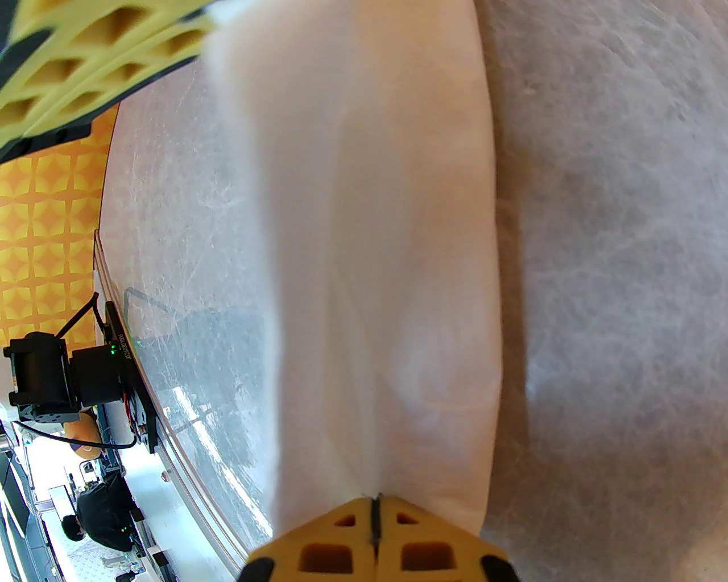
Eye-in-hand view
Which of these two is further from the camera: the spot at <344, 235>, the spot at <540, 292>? the spot at <344, 235>
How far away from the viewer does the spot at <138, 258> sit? 26.7 cm
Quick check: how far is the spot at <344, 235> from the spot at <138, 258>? 25.2 cm
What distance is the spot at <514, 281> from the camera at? 7.4 cm
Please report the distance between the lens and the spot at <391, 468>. 8.8 cm
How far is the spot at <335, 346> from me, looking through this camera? 10.2 cm
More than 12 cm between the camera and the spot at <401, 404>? no
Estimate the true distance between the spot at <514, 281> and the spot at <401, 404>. 3.7 cm
